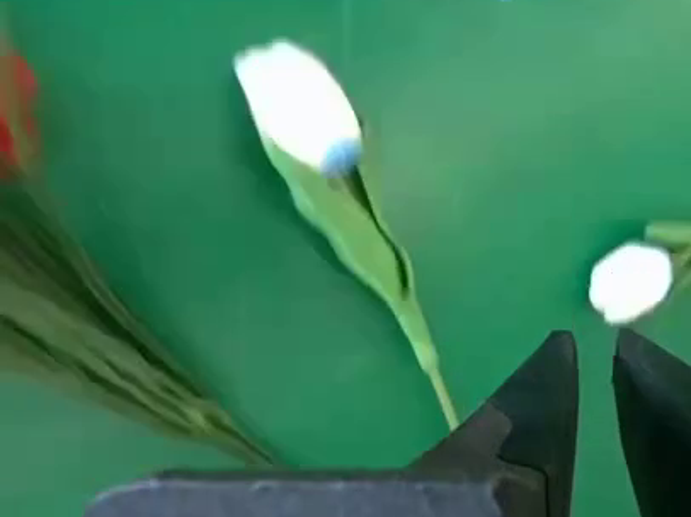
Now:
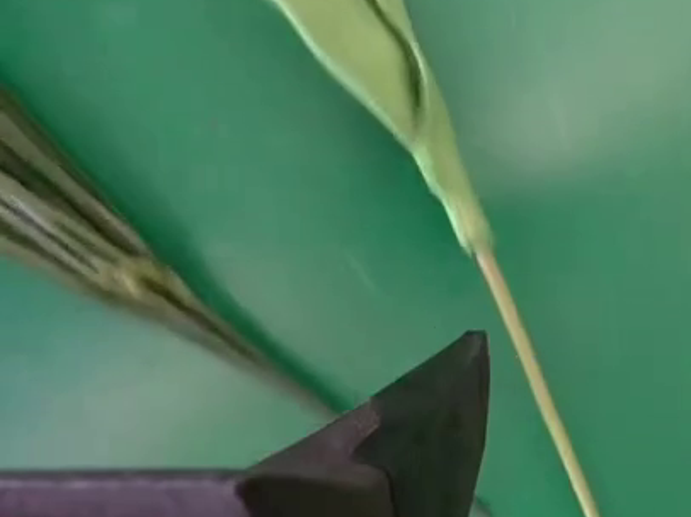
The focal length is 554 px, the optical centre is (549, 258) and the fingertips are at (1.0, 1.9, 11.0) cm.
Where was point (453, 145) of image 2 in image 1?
[419, 308]
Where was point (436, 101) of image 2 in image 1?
[413, 284]
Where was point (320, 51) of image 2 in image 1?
[352, 259]
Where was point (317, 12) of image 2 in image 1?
[357, 239]
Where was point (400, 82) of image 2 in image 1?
[396, 273]
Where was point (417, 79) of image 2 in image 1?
[405, 271]
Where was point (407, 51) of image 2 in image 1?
[399, 256]
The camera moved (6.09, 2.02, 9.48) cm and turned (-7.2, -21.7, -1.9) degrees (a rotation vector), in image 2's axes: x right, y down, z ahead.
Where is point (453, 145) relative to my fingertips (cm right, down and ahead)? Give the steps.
Same point in image 1: (419, 308)
Lens distortion: small
With the camera's turn undone = (419, 308) rotated by (7.2, 21.7, 1.9) degrees = (632, 236)
Shift in x = 632 − 453 = 179 px
Pixels from centre = 632 − 549 = 83 px
Depth = (focal length × move right − pixels from centre × move ahead) / shift = (554 × 6.09 − 83 × 9.48) / 179 = (3373.86 − 786.84) / 179 = 2587.02 / 179 = 14.5 cm
Right of the camera = (x − centre x) × depth / focal length = (453 − 549) × 14.5 / 554 = -2.5 cm
Down from the camera = (y − centre y) × depth / focal length = (145 − 258) × 14.5 / 554 = -3.0 cm
Offset = (right, down, depth) − fingertips = (-2.5, -3.0, 14.5) − (1.0, 1.9, 11.0) = (-3.5, -4.9, 3.5) cm
Between the fingers? no
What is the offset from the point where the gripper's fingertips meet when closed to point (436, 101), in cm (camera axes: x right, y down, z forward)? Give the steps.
Same point in image 1: (413, 284)
Lens distortion: small
With the camera's turn undone = (413, 284) rotated by (7.2, 21.7, 1.9) degrees = (627, 213)
Shift in x = 627 − 436 = 191 px
Pixels from centre = 627 − 549 = 78 px
Depth = (focal length × move right − pixels from centre × move ahead) / shift = (554 × 6.09 − 78 × 9.48) / 191 = (3373.86 − 739.44) / 191 = 2634.42 / 191 = 13.8 cm
Right of the camera = (x − centre x) × depth / focal length = (436 − 549) × 13.8 / 554 = -2.8 cm
Down from the camera = (y − centre y) × depth / focal length = (101 − 258) × 13.8 / 554 = -3.9 cm
Offset = (right, down, depth) − fingertips = (-2.8, -3.9, 13.8) − (1.0, 1.9, 11.0) = (-3.8, -5.8, 2.8) cm
Between the fingers? no
